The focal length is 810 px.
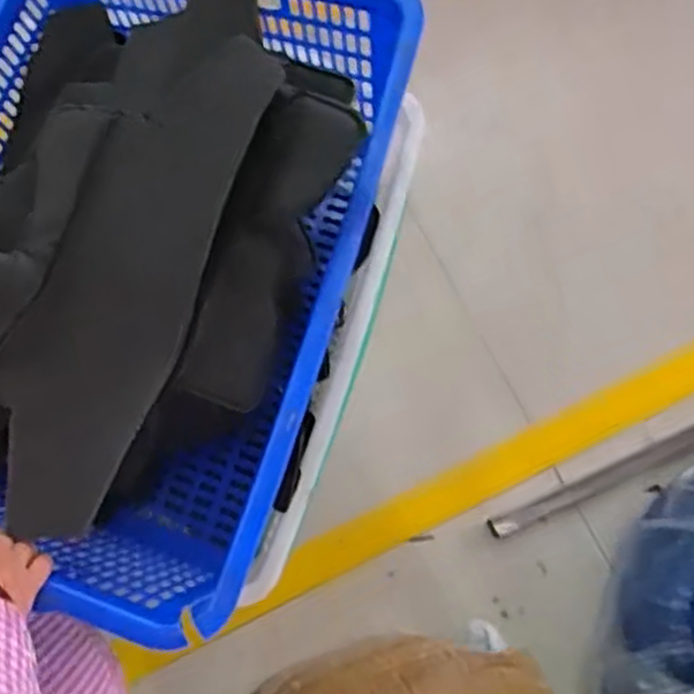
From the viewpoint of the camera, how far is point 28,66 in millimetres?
787

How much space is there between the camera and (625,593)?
1.173 meters

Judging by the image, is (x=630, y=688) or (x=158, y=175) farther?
(x=630, y=688)

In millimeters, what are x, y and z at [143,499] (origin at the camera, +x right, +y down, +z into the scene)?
(-215, 160, 834)

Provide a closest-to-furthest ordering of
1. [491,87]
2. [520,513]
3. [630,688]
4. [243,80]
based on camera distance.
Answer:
[243,80] < [630,688] < [520,513] < [491,87]

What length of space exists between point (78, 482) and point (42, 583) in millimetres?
80

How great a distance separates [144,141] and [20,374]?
0.685ft

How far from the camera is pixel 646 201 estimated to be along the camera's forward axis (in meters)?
1.382

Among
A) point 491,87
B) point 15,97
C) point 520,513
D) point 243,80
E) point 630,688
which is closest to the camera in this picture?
point 243,80

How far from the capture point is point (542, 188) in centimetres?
135.6

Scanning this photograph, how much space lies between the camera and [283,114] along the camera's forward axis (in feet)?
1.958

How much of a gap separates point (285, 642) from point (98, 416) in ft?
2.037

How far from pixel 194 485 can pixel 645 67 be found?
3.515 ft

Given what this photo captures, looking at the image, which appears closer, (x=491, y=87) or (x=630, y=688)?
(x=630, y=688)

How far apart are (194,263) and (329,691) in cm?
52.8

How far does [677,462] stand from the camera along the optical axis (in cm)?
127.6

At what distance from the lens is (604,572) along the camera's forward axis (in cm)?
123.6

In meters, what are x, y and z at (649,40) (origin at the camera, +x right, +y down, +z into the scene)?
(0.505, -0.523, 1.450)

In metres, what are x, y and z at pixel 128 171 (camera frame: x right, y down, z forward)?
(-0.175, -0.141, 0.625)

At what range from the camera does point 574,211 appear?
53.34 inches

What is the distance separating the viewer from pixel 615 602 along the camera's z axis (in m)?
1.179

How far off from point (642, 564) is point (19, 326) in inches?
36.09

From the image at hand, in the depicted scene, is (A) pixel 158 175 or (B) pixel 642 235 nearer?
(A) pixel 158 175
